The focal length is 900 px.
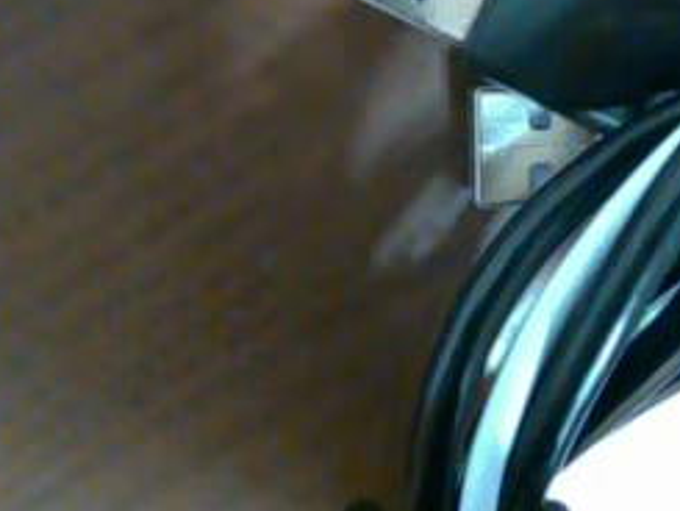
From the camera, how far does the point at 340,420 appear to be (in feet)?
0.32

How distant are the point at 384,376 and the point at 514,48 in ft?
0.12

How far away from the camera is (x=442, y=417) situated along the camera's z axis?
8.7 cm

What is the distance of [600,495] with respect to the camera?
0.10m

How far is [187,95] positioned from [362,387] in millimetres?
35

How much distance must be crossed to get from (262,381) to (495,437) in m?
0.03

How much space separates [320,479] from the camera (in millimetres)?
100

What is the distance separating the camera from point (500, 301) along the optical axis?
86 millimetres

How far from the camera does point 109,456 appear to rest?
97mm

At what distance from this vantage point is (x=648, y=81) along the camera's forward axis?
0.08 m

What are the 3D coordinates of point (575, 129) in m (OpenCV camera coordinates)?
(0.023, -0.012, 0.085)

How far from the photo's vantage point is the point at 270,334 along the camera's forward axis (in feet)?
0.31

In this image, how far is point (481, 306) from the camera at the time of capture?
0.09m

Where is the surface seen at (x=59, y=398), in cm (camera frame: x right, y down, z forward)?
(-2.8, 1.4, 9.5)

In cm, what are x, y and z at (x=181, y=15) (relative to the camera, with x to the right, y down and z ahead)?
(-1.4, -2.2, 8.5)

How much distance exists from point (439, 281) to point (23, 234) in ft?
0.13

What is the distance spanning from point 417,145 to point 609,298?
0.080 ft

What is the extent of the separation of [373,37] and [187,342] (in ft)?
0.12
